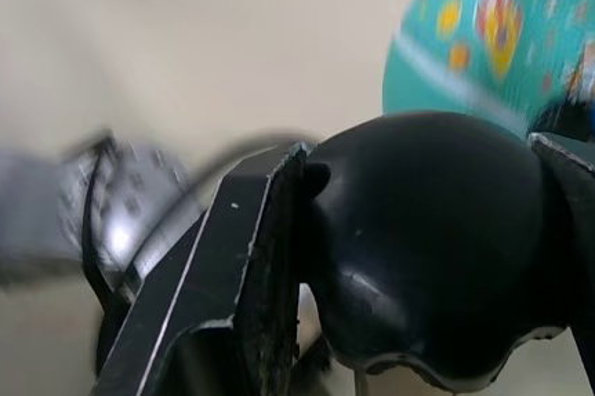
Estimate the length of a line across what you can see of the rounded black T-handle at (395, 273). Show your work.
True size ≈ 3.4 cm
Endpoints: (310, 284), (547, 256)
Size in the image = √((547 - 310)² + (284 - 256)²) = 239 px
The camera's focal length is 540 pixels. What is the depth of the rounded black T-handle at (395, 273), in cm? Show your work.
Depth = focal length · true size / size in the image = 540 · 3.4 / 239 = 7.7 cm
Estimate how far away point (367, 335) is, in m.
0.071
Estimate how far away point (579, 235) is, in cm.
7.8
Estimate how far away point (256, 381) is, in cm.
6.2
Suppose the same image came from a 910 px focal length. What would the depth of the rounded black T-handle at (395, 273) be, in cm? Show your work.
Depth = focal length · true size / size in the image = 910 · 3.4 / 239 = 12.9 cm
